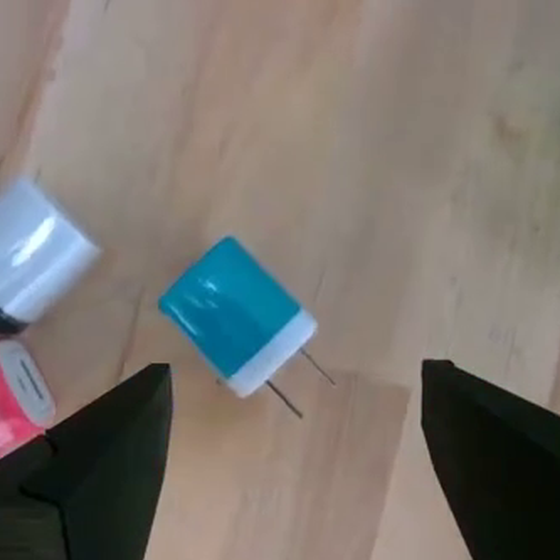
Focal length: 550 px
If I nudge the white plug at pixel (10, 253) away from the teal plug at pixel (232, 320), which way does it travel in the photo, right or left?
left
Which horizontal direction in the camera image points from the teal plug at pixel (232, 320) toward the white plug at pixel (10, 253): left or right?
left
